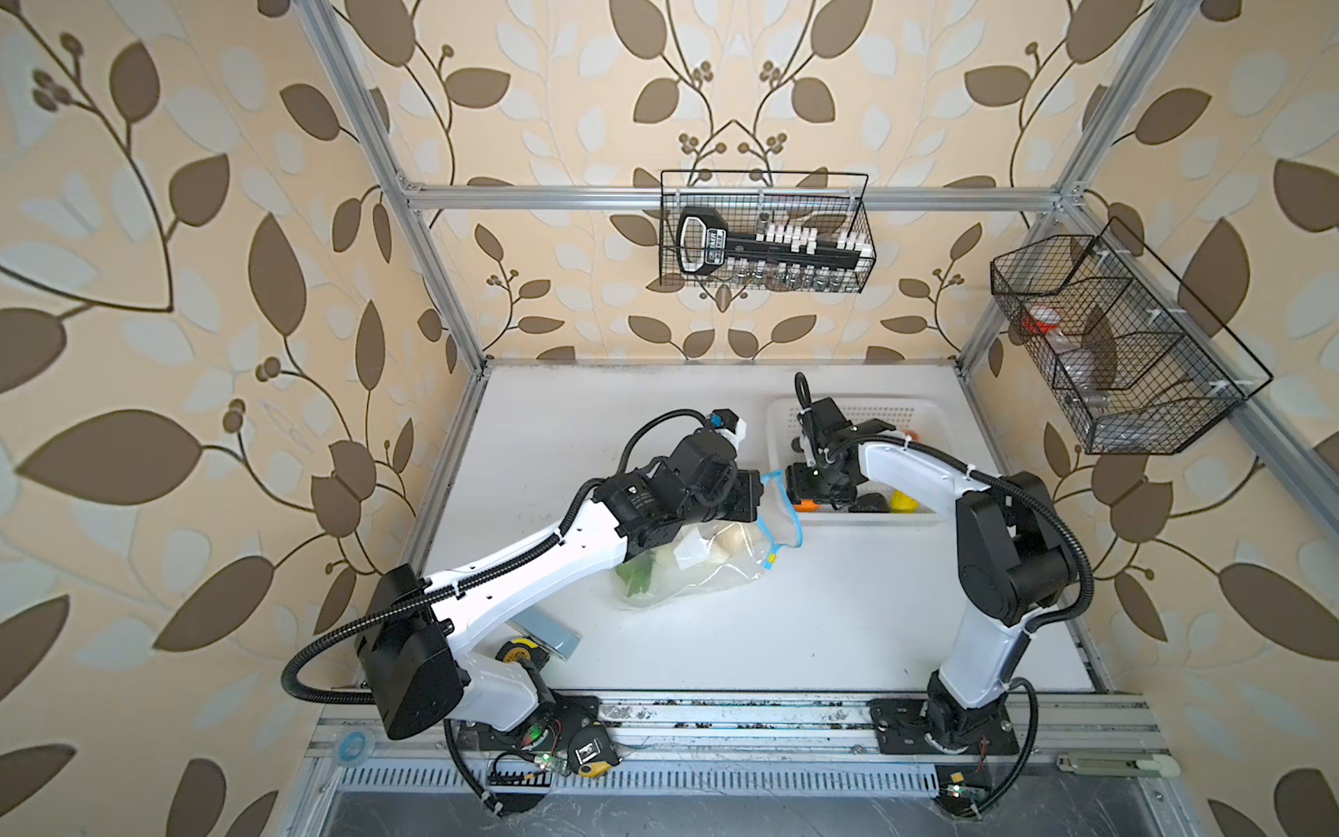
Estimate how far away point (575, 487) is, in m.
0.53
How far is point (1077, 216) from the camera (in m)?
0.88
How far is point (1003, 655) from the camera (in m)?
0.57
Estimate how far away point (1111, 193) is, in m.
0.87
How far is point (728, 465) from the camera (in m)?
0.58
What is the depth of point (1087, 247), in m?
0.84
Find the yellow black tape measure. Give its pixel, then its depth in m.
(517, 649), 0.797 m
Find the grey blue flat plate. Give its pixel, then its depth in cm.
(552, 635), 79.7 cm
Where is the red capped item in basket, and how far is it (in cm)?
(1045, 319), 82.0 cm
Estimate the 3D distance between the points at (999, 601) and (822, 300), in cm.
77.1
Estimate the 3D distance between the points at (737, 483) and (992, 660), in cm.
34.4
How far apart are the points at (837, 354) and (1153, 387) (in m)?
0.61
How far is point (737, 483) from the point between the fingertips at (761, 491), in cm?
10.5
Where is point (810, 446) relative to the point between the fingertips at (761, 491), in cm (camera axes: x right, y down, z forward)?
8.2, -6.4, 4.9
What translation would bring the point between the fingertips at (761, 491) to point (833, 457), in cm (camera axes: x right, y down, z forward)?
9.1, -5.3, -4.8
